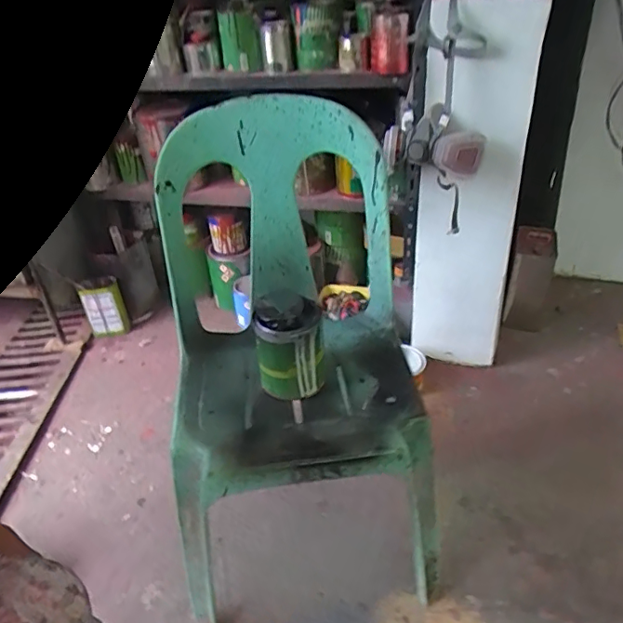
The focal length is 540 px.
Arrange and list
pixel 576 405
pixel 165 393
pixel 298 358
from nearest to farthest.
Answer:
pixel 298 358, pixel 576 405, pixel 165 393

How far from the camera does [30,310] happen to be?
1.914 m

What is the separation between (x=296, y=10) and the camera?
1.431 m

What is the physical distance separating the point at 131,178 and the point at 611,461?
1.566 metres

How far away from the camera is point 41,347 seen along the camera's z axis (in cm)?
177.7

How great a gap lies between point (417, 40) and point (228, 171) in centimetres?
68.8

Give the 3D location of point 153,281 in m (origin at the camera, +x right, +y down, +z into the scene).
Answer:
(-0.563, -0.108, 1.935)

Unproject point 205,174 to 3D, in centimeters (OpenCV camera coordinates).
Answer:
(-34.2, -44.0, 173.8)

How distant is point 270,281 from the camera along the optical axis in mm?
1037

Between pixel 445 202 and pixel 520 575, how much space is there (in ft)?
2.575

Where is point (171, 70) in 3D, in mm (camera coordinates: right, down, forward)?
(-387, -667, 1496)

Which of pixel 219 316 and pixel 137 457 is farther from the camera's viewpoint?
pixel 219 316

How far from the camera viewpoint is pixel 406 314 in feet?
5.081

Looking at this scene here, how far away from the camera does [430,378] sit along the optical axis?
1462 mm

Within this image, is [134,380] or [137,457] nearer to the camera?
[137,457]

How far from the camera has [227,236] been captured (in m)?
1.769

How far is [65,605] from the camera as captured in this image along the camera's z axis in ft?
0.957

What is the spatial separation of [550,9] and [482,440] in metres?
1.077

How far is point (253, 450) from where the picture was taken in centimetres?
77.0

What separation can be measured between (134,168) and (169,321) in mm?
508

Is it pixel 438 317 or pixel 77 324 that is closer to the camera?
pixel 438 317

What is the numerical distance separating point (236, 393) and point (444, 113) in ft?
2.444

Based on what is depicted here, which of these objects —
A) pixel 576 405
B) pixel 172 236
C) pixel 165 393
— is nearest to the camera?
pixel 172 236
